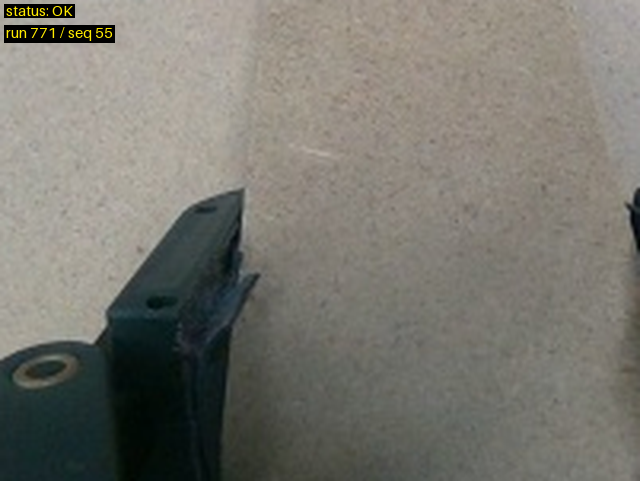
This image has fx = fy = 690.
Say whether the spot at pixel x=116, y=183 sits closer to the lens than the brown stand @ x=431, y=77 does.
nope
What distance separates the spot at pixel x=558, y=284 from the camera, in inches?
3.4 inches from the camera.
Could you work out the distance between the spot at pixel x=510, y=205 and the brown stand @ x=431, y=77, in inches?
Roughly 0.9 inches.
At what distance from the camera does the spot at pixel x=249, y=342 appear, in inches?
That's 3.4 inches.
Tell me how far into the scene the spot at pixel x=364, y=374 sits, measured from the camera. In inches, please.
The depth is 3.3 inches.
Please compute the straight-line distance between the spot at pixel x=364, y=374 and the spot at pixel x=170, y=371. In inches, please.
They're about 0.9 inches apart.
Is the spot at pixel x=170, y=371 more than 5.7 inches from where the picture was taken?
nope
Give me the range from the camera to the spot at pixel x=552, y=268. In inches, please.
It's 3.4 inches away.
